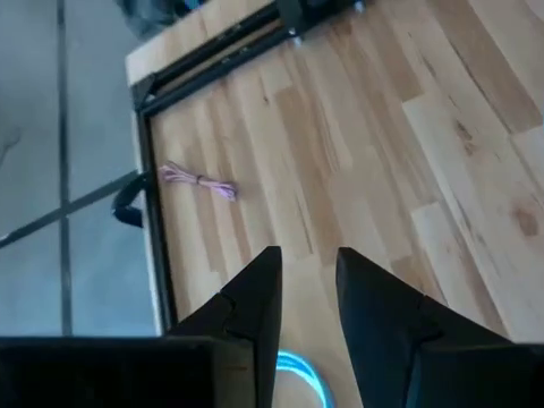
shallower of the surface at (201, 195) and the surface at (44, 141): the surface at (201, 195)
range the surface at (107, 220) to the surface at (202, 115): 156 cm
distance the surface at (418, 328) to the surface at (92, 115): 261 cm
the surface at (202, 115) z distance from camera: 65 cm
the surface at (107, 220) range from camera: 199 cm
